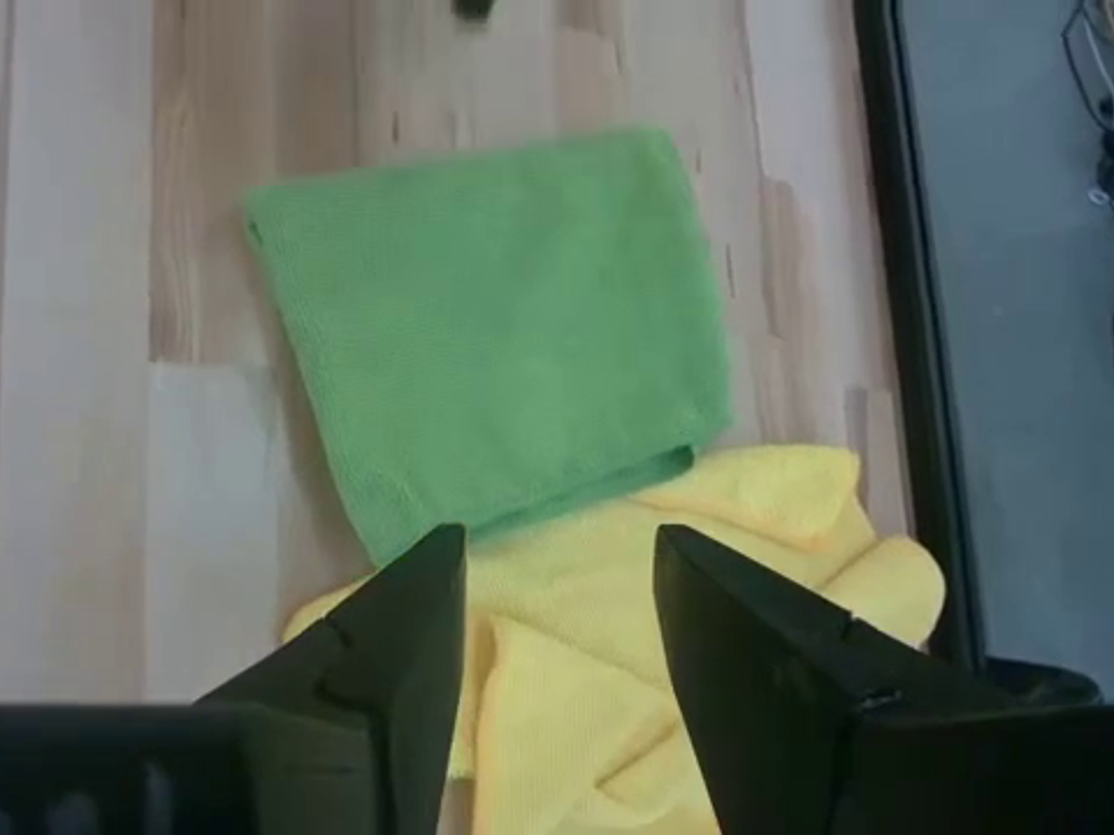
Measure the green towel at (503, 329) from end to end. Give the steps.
Actual span ≈ 15.7 cm
Edges: (456, 158), (555, 514)
Span in pixels = √((555 − 456)² + (514 − 158)²) = 370 px
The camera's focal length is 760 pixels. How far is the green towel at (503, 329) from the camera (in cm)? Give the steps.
Distance = focal length × actual span ÷ span in pixels = 760 × 15.7 ÷ 370 = 32.2 cm
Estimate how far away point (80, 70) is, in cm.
26.3
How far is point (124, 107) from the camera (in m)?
0.268
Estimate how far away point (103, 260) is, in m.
0.258
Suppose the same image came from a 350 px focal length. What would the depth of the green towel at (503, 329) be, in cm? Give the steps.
Distance = focal length × actual span ÷ span in pixels = 350 × 15.7 ÷ 370 = 14.9 cm
